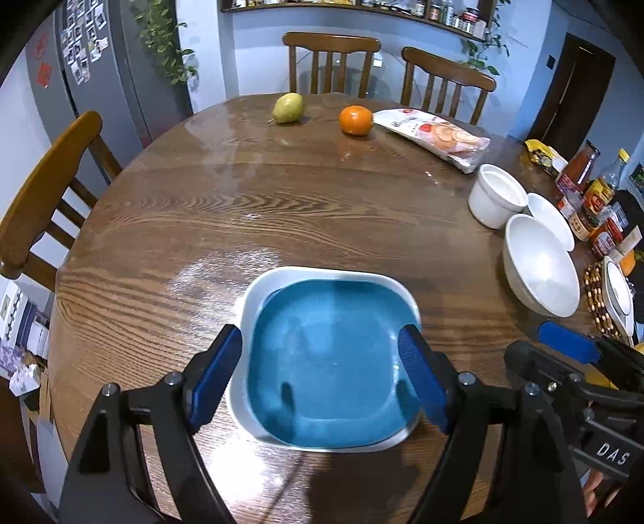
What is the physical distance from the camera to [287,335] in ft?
0.630

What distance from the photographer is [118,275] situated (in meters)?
0.223

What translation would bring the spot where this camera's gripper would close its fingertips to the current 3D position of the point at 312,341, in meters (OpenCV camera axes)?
(-0.009, 0.028, 0.061)

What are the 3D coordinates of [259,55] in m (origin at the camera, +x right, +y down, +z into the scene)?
(-0.352, -1.134, 0.956)

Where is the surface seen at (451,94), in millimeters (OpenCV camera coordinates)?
(607, -803, 846)

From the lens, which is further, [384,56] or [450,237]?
[384,56]

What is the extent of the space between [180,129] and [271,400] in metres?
0.541

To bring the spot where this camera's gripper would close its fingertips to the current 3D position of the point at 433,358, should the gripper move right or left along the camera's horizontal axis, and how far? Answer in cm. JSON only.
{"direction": "right", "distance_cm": 4.3}

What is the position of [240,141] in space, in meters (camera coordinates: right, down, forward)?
(-0.144, -0.211, 0.372)

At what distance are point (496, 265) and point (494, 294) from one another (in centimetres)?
4.4

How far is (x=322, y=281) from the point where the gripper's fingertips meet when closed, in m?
0.072

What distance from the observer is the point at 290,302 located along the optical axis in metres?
0.197

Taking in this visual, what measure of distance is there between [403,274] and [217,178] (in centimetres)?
27.8

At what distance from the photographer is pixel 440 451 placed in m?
0.150

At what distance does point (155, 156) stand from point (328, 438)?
0.504m

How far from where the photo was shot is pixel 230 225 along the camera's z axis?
26.8 cm

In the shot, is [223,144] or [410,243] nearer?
[410,243]

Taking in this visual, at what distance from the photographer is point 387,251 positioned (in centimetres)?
26.0

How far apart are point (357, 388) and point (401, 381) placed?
3.5 cm

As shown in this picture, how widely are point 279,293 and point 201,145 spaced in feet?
1.140

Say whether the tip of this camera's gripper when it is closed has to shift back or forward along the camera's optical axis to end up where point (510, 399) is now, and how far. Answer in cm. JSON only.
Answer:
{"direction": "back", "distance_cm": 7.2}

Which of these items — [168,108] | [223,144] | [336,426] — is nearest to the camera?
[336,426]

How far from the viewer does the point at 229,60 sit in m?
0.910

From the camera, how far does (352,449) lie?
0.132 meters

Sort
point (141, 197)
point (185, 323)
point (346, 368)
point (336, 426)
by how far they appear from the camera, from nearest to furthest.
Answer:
point (336, 426), point (346, 368), point (185, 323), point (141, 197)

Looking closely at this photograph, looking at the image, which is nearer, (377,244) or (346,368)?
(346,368)

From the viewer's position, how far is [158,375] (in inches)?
6.80
